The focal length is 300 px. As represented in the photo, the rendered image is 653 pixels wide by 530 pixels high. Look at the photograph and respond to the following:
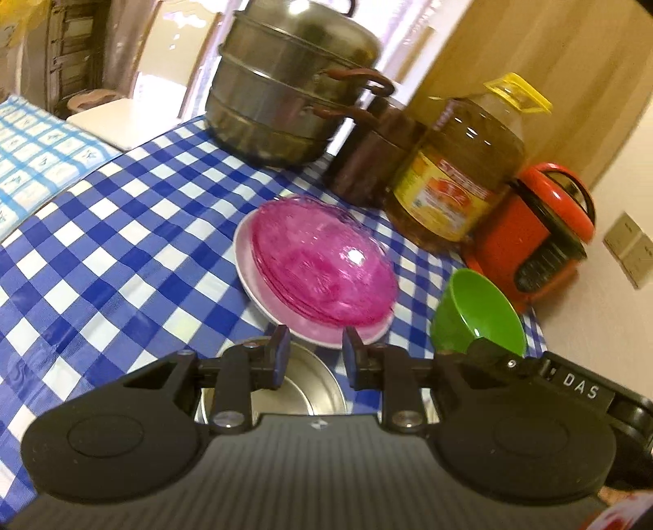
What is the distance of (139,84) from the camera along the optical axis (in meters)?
1.124

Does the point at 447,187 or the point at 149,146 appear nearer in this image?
the point at 149,146

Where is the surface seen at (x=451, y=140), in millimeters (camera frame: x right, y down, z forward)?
(211, -187, 422)

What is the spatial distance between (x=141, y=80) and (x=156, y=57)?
16.5cm

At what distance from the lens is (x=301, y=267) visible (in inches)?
14.10

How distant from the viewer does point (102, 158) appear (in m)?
0.705

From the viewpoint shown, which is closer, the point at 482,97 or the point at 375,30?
the point at 482,97

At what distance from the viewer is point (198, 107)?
1215 mm

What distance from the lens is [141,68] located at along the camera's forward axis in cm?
105.5

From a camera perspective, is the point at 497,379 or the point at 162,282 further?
the point at 162,282

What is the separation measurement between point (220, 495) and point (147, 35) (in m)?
1.601

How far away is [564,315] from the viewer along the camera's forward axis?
19.71 inches

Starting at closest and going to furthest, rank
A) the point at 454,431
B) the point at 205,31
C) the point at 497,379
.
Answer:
the point at 454,431 → the point at 497,379 → the point at 205,31

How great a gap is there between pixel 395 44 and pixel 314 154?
41.58 inches

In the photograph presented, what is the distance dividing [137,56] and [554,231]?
1.675 m

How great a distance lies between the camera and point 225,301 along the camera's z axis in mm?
291

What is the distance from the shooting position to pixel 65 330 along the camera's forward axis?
18.4cm

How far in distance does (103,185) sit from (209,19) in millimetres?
1092

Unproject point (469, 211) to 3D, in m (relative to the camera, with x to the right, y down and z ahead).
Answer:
(0.253, -0.077, 0.463)

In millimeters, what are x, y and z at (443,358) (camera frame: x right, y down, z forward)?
(42, 34, 92)

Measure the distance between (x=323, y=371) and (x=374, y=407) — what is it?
84 mm

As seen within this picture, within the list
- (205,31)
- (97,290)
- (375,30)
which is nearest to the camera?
(97,290)

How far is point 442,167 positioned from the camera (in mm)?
441
